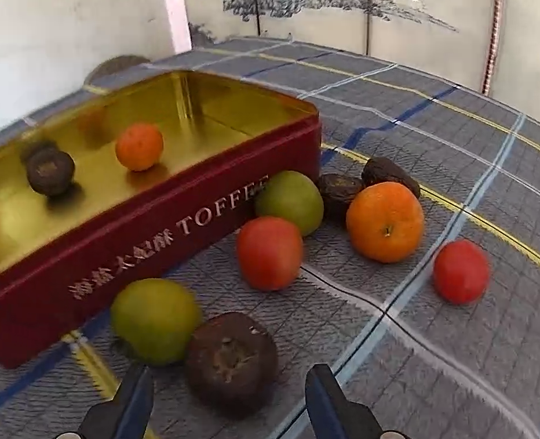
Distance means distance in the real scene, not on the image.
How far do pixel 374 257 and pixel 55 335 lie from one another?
0.538ft

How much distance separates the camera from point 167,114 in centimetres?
32.8

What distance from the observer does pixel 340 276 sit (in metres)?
0.174

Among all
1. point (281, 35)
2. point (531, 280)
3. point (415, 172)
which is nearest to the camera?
point (531, 280)

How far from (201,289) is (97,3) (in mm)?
1730

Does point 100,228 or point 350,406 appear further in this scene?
point 100,228

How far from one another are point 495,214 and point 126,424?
0.818 ft

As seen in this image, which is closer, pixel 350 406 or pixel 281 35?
pixel 350 406

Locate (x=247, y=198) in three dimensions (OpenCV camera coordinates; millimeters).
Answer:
(-13, -12, 199)

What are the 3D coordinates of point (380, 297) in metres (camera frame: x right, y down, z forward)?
(0.054, 0.036, 0.161)

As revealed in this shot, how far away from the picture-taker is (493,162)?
0.901ft

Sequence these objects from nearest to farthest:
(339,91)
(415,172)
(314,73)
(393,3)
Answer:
1. (415,172)
2. (339,91)
3. (314,73)
4. (393,3)

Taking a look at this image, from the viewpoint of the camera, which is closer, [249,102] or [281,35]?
[249,102]

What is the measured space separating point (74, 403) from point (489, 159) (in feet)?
1.164

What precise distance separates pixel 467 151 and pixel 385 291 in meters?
0.200

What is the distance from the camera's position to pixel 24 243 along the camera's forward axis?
20.3cm

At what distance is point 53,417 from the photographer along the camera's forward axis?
113 millimetres

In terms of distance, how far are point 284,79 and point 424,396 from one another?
0.388 meters

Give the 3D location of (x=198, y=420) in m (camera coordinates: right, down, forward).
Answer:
(-0.026, 0.076, 0.116)

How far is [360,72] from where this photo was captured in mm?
458

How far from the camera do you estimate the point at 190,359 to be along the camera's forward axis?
4.65 inches

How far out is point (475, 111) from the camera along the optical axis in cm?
37.3

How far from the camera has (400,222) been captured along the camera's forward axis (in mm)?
164
